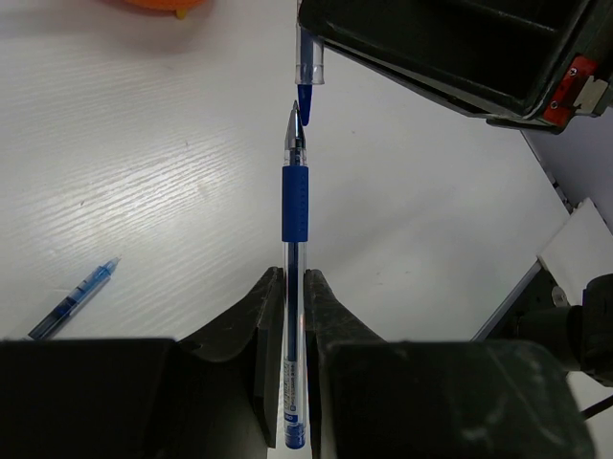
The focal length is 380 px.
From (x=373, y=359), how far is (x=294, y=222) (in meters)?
0.112

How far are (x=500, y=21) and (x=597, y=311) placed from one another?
30.0cm

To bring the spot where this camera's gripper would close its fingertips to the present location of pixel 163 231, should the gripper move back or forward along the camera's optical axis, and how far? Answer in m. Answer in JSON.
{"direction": "forward", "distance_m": 0.112}

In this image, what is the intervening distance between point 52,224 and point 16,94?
3.59 inches

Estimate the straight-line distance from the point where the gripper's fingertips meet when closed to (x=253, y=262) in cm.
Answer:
14.3

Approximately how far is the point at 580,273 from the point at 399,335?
328 mm

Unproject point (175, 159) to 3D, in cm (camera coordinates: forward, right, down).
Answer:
(28.0, -10.0, -5.7)

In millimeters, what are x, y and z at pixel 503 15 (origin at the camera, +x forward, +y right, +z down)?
(115, 60, -68)

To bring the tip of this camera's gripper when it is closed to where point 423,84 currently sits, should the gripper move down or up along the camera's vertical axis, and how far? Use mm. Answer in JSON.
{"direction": "up", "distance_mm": 75}

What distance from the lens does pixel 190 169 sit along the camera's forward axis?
0.284 meters

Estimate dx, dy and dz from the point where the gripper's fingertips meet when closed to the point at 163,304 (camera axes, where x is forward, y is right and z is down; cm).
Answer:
(9.9, -9.1, 3.0)

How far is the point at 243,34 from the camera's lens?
34.3cm

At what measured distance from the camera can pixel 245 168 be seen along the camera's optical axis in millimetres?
307

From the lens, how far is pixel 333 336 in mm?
80

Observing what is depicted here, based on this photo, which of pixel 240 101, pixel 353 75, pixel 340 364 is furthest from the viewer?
pixel 353 75

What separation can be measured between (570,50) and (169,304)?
0.244 meters

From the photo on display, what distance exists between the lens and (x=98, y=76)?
270mm

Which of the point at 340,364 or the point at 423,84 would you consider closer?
the point at 340,364

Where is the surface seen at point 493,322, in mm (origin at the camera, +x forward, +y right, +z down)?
(391, 194, 92)

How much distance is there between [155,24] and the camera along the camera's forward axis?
11.95 inches

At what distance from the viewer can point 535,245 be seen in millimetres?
470

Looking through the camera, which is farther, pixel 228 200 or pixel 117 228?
pixel 228 200

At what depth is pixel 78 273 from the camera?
0.230 metres

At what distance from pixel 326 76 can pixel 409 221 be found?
170 mm

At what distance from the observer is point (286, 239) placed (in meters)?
0.145

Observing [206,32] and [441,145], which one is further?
[441,145]

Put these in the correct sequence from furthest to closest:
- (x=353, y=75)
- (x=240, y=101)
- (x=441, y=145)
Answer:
(x=441, y=145) → (x=353, y=75) → (x=240, y=101)
